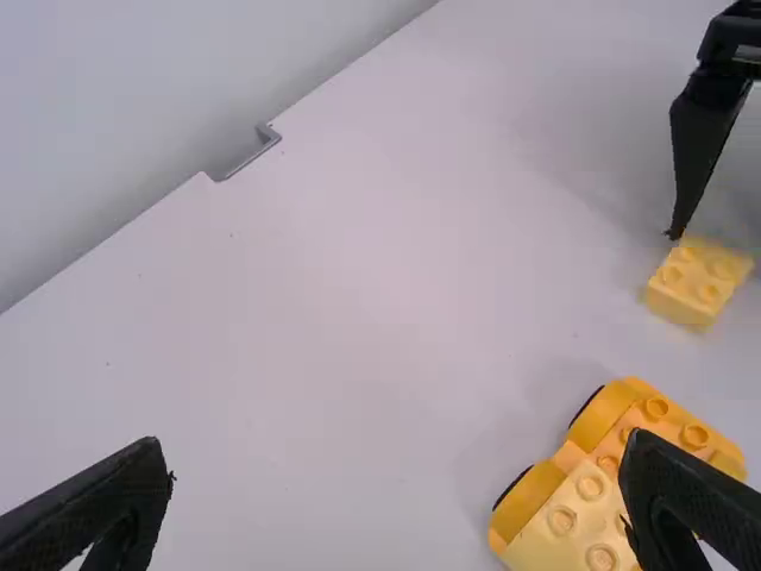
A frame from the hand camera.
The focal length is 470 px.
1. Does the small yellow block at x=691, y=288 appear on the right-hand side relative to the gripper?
yes
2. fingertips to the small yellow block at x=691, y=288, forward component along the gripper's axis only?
125 mm
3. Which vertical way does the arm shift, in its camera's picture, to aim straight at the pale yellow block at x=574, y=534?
down
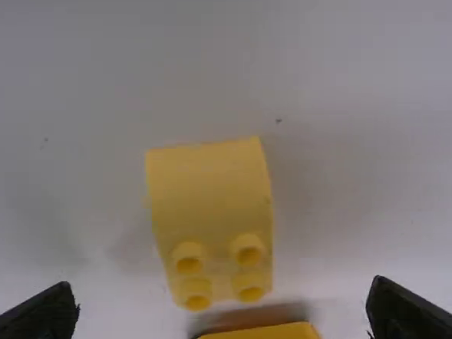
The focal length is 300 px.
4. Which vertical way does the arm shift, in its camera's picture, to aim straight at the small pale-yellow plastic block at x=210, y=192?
up
